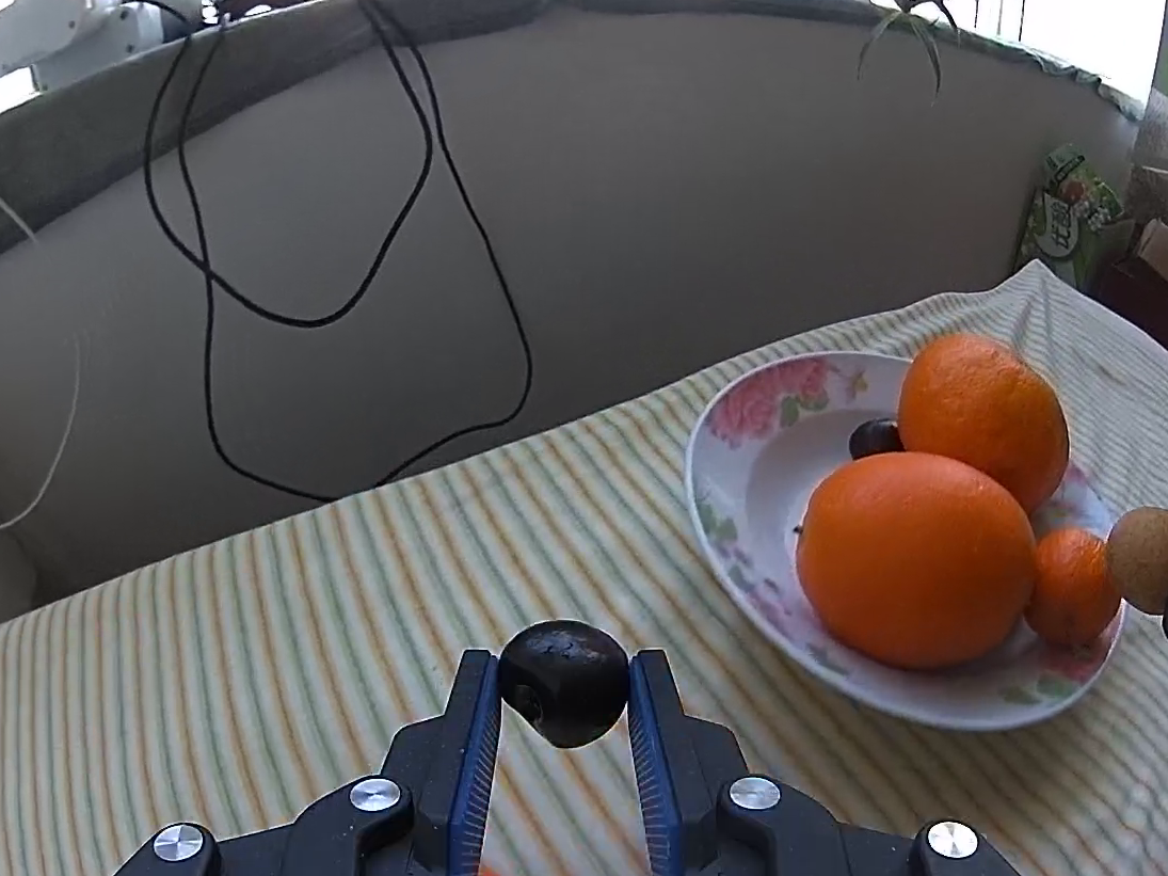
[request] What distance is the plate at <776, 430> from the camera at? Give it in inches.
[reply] The camera is 9.9 inches from the plate at <776, 430>.
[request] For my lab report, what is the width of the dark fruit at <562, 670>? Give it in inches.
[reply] Somewhere near 0.9 inches.
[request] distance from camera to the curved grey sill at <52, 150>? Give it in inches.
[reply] About 9.5 inches.
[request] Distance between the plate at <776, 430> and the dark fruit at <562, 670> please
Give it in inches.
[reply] Looks like 6.8 inches.
